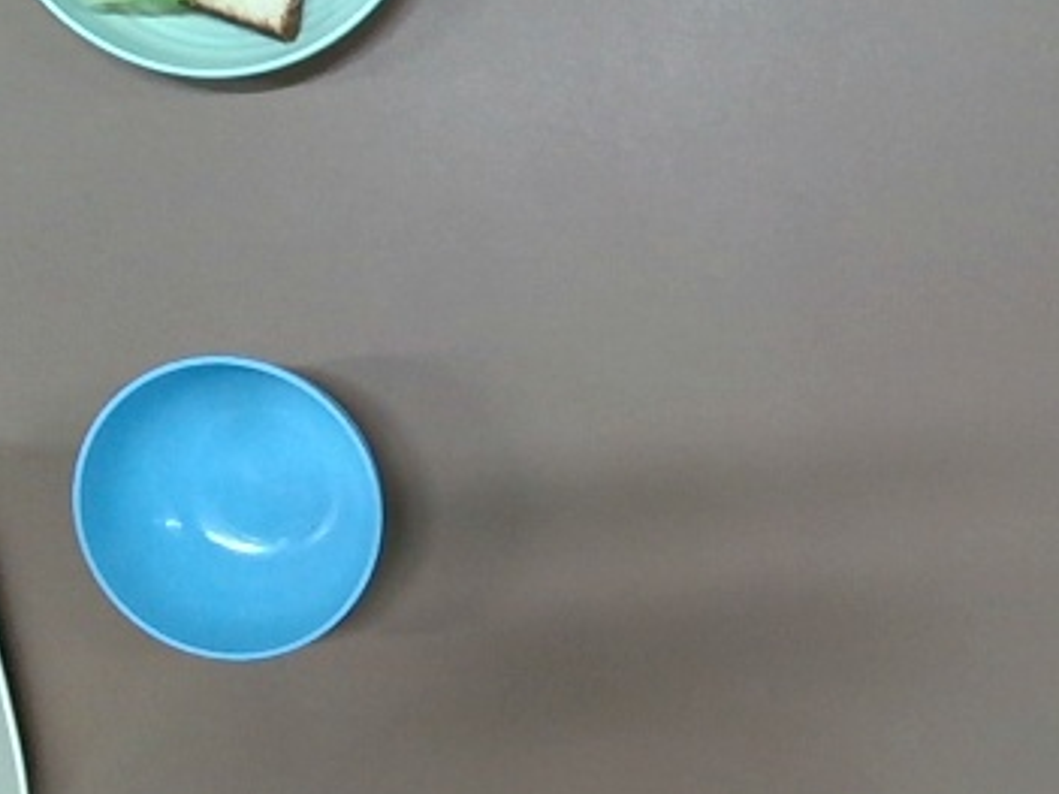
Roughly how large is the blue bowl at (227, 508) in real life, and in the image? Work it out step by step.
Physical span ≈ 13.5 cm
Edge pixels: (73, 508), (384, 508)
Apparent span = 384 - 73 = 311 px
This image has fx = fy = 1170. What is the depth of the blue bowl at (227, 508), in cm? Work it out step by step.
Depth = focal length · physical span / apparent span = 1170 · 13.5 / 311 = 50.8 cm
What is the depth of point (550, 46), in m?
0.511
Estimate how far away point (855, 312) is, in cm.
52.9
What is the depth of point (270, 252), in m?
0.532
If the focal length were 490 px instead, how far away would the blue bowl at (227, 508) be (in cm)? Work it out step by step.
Depth = focal length · physical span / apparent span = 490 · 13.5 / 311 = 21.3 cm
